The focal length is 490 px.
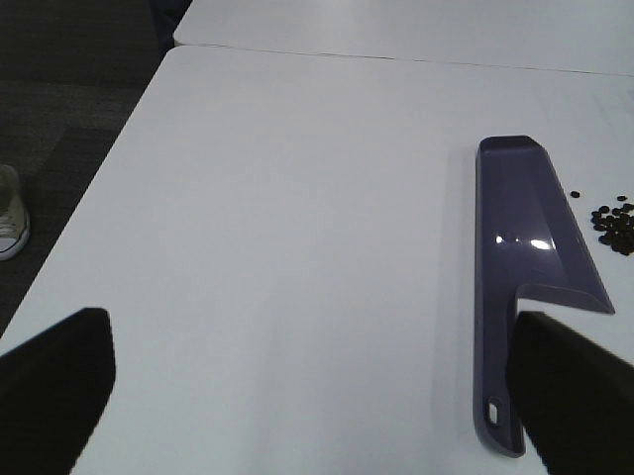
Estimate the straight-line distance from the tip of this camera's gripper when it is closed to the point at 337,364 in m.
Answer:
0.262

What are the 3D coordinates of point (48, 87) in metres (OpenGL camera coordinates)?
(-0.995, 0.479, -1.840)

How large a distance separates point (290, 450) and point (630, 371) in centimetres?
28.1

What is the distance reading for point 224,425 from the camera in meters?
0.338

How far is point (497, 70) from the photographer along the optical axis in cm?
63.4

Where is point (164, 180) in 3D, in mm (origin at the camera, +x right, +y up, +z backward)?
(-151, 36, -494)

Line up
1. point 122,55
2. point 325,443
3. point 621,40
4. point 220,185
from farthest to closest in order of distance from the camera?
point 122,55
point 621,40
point 220,185
point 325,443

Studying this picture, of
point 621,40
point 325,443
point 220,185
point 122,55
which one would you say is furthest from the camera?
point 122,55

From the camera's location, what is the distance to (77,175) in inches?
60.63

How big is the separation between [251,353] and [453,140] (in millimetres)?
326

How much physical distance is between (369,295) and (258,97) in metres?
0.297

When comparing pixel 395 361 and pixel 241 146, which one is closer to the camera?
pixel 395 361

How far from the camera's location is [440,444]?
334 mm

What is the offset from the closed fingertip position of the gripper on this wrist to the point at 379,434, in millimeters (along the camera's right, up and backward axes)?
(44, -118, -216)

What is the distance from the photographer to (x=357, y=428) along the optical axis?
13.34 inches

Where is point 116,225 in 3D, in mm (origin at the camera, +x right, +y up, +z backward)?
(-183, -8, -454)

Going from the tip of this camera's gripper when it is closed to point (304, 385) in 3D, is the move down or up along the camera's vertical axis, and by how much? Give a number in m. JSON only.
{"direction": "down", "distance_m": 0.092}

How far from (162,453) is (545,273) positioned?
32.7cm

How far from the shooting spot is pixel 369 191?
490 millimetres

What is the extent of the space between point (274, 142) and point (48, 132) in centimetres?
144.0

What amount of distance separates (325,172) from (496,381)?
254mm

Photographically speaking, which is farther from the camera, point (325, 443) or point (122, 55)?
point (122, 55)

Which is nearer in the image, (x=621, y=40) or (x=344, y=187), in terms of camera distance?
(x=344, y=187)

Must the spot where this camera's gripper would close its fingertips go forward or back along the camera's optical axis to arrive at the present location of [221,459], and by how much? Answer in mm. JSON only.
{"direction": "forward", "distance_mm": 203}

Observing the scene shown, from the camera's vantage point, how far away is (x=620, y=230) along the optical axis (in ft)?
1.488

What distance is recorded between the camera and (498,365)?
362 millimetres

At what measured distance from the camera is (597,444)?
8.9cm
